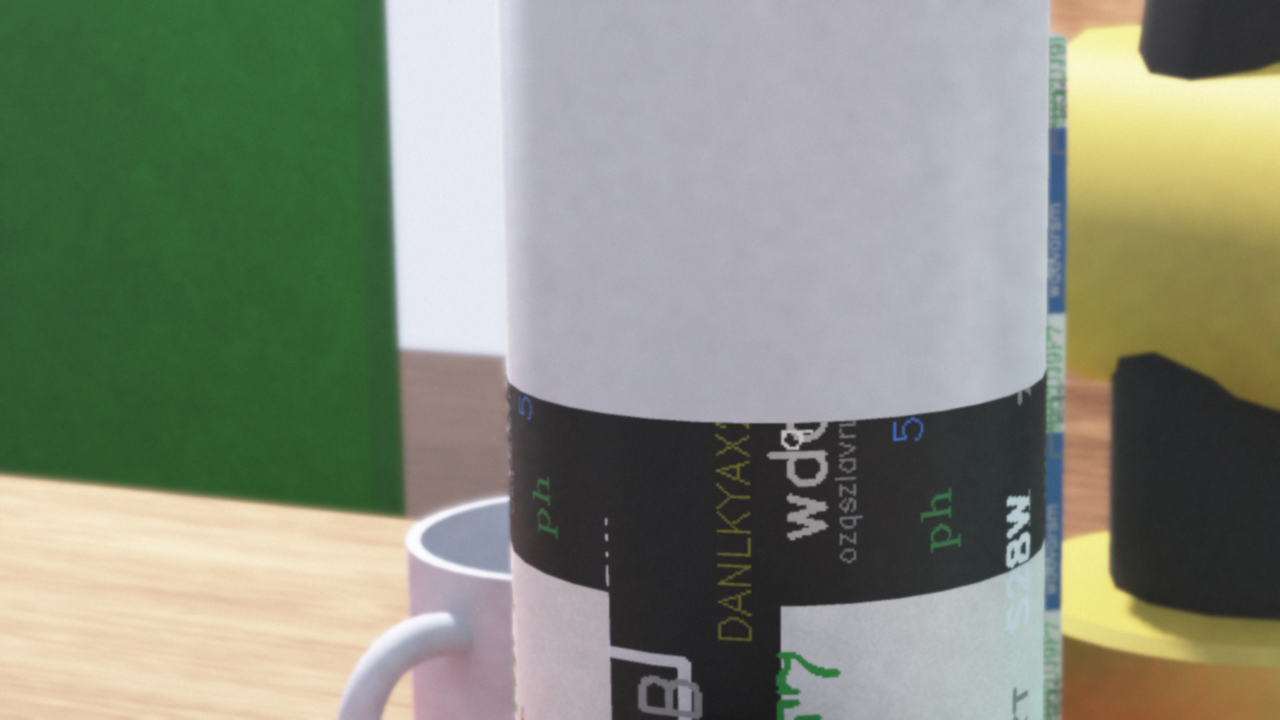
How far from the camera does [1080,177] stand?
690mm

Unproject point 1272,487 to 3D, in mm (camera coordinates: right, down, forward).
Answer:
(168, 34, 676)

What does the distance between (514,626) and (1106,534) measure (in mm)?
391

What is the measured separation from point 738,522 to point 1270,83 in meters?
0.33

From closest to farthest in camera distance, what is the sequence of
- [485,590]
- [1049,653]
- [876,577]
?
[876,577], [485,590], [1049,653]

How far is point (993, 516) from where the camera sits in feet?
1.28

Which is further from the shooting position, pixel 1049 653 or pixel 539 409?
pixel 1049 653

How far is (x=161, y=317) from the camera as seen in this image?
300.3 centimetres

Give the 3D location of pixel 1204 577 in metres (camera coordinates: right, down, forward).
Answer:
(0.152, 0.059, 0.686)

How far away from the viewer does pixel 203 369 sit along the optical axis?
2989mm

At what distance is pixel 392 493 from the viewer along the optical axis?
9.684 ft

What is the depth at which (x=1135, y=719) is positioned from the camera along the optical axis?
2.210 ft

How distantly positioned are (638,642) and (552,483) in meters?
0.03

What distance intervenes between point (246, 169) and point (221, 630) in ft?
7.02

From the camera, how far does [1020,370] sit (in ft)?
1.29

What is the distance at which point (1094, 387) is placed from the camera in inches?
98.82

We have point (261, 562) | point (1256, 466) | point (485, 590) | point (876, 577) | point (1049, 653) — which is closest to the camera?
point (876, 577)

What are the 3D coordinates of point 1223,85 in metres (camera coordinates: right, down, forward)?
(0.152, -0.072, 0.664)

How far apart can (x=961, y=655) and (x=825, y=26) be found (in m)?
0.10

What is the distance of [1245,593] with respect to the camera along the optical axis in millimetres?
683

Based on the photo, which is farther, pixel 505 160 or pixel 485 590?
pixel 485 590

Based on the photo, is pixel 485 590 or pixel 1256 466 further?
pixel 1256 466

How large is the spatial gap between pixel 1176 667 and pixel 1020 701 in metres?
0.27
